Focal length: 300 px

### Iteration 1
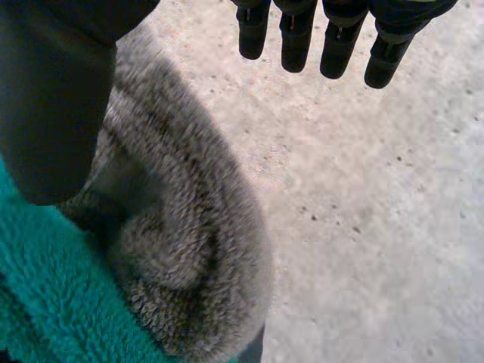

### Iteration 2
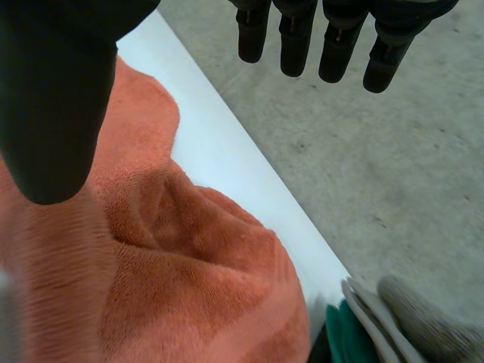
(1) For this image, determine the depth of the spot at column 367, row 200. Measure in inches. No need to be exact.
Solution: 22
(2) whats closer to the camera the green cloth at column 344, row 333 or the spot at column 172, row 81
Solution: green cloth at column 344, row 333
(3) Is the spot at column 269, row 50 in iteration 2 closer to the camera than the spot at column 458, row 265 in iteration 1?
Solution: nope

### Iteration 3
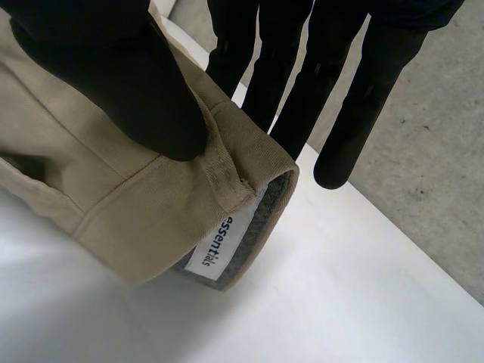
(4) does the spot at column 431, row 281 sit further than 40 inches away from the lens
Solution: nope
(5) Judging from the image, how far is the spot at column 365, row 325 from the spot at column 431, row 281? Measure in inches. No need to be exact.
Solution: 11
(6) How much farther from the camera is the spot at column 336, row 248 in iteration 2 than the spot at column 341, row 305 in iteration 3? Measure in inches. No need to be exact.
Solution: 14
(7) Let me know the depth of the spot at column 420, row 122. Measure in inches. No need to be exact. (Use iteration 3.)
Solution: 21
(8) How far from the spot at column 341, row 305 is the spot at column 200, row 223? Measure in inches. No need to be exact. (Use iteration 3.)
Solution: 7
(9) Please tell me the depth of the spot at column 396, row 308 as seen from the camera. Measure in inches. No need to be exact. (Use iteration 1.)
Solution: 19
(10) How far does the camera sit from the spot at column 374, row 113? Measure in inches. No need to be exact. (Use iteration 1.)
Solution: 21
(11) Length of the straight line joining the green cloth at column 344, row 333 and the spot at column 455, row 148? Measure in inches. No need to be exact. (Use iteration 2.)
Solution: 15
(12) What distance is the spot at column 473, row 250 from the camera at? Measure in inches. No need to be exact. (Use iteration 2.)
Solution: 20
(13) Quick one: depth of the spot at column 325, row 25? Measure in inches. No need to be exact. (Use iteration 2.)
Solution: 22
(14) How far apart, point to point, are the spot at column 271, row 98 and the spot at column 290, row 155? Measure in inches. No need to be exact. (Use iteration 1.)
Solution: 4
